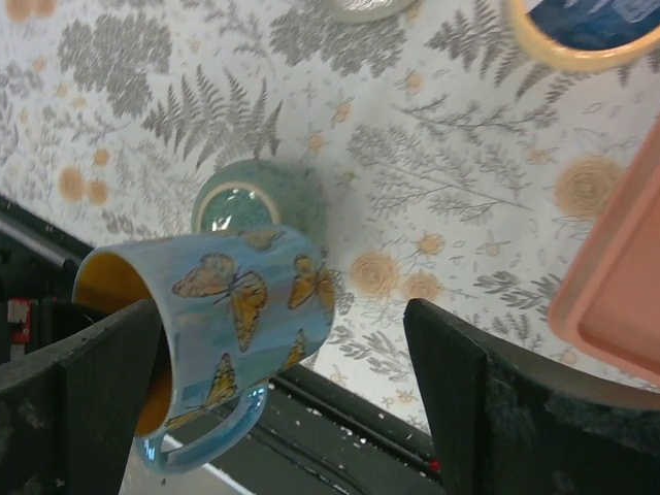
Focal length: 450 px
how much distance between gripper fingers and the pink tray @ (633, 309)
(A) 0.290 m (B) 0.558 m (C) 0.150 m
(A)
I want to know the distance between the gripper fingertips and the blue mug @ (238, 288).
(A) 0.017 m (B) 0.031 m (C) 0.055 m (D) 0.097 m
(C)
